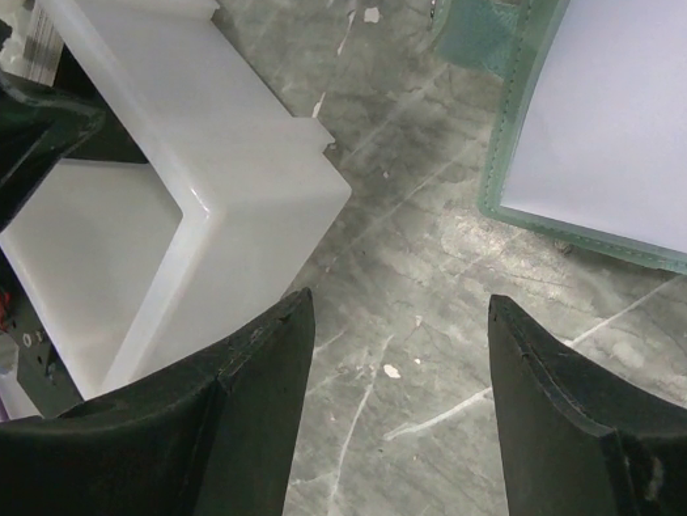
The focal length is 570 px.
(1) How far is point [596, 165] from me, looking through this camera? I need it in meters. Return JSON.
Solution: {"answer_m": 0.150}
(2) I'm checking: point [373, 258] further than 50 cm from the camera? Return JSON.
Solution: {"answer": false}
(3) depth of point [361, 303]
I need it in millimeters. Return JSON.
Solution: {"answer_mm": 245}
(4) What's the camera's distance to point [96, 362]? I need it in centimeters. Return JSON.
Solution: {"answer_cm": 23.9}
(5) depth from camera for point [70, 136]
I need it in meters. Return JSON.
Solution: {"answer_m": 0.252}
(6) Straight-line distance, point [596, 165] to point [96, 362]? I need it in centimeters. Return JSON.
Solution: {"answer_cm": 20.0}
